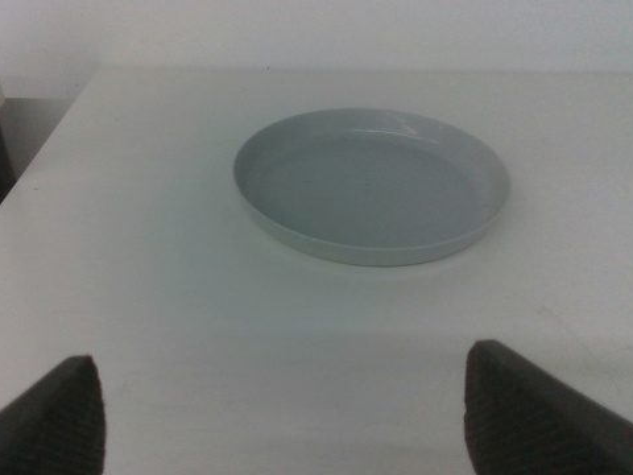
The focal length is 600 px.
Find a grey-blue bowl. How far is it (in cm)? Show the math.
Position in the image: (371, 185)
Endpoints: (238, 187), (508, 187)
Size in the image = 508 - 238 = 270 px
Actual size: about 18.0 cm
Distance = focal length * actual size / size in the image = 600 * 18.0 / 270 = 40.0 cm
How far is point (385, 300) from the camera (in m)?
0.33
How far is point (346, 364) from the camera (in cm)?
29.0
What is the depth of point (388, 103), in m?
0.54
